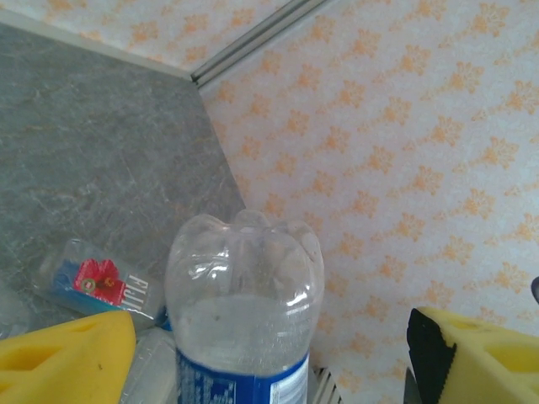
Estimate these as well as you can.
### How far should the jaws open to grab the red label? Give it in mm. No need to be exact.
About 46 mm, judging by the image.

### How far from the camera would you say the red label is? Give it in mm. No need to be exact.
312 mm.

